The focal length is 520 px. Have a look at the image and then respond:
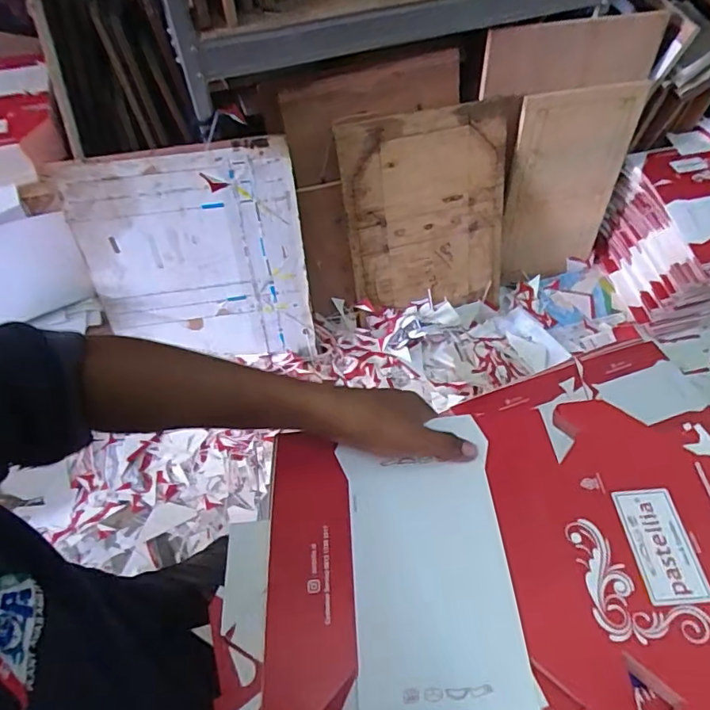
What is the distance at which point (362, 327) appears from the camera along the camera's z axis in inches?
55.94

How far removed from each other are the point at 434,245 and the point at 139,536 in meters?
0.996

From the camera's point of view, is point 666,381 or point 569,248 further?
point 569,248

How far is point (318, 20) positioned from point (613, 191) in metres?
0.970

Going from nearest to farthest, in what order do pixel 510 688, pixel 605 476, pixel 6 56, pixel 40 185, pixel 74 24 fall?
pixel 510 688
pixel 605 476
pixel 74 24
pixel 40 185
pixel 6 56

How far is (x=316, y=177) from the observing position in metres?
1.223

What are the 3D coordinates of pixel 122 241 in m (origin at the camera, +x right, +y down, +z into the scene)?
(-0.518, -0.253, 1.164)

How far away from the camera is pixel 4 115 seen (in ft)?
4.271

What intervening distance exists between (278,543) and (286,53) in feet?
3.049

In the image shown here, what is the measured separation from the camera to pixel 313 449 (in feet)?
1.610

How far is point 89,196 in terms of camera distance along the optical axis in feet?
3.633

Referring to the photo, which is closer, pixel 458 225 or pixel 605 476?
pixel 605 476

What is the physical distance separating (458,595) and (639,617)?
0.131m

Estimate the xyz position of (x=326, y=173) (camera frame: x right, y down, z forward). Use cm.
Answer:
(-6.6, -42.3, 122.0)

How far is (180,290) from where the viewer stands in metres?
1.243

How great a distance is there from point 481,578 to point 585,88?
1.211m

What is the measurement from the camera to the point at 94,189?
3.608 feet

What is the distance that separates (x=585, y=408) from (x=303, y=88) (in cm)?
91.0

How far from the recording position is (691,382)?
142.7 cm

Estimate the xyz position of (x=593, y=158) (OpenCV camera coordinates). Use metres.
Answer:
(0.615, -0.507, 1.351)

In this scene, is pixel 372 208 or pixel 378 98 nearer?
pixel 378 98

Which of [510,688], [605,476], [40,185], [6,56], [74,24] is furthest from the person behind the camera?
[6,56]

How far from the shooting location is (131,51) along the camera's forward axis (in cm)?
106.9
